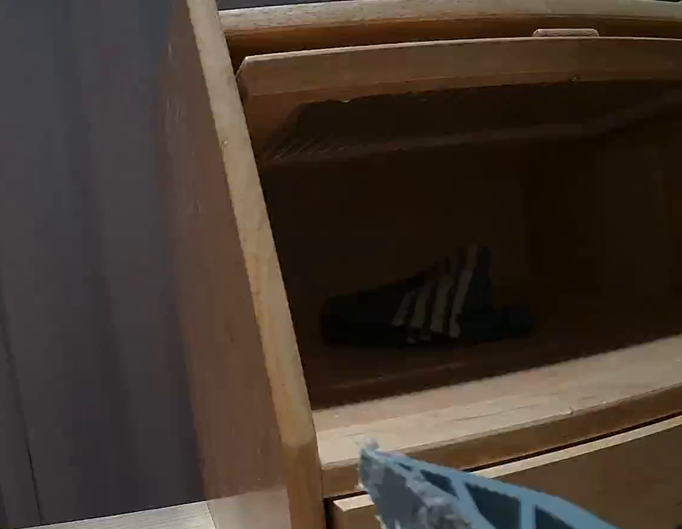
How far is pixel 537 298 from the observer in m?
0.572

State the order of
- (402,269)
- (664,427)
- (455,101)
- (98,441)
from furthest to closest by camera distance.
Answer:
(98,441)
(402,269)
(455,101)
(664,427)

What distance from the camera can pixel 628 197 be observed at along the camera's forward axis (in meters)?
0.563

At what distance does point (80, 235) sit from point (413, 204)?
2.017ft

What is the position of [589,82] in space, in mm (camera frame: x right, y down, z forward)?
(141, -101, 350)

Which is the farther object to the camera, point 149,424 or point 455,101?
point 149,424

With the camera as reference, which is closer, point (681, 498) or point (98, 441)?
point (681, 498)

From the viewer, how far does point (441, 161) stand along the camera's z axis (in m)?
0.659

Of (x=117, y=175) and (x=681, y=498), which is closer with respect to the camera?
(x=681, y=498)

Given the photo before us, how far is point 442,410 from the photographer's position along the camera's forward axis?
0.279 m

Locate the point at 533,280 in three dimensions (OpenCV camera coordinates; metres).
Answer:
(0.211, 0.017, 0.682)

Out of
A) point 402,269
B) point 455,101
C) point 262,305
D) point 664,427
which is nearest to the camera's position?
point 262,305

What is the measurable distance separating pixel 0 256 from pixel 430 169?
0.725m

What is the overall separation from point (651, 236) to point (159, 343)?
756 mm

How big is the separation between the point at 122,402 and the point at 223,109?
0.842m

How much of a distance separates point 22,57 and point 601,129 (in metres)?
0.932

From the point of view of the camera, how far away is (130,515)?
0.545 m

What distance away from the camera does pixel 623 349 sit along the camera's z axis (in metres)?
0.357

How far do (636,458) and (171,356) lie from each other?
857mm

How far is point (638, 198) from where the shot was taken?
551mm

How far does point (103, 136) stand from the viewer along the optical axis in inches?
39.39

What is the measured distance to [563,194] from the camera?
646 millimetres

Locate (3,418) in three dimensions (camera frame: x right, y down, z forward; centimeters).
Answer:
(-56.8, 26.8, 88.7)
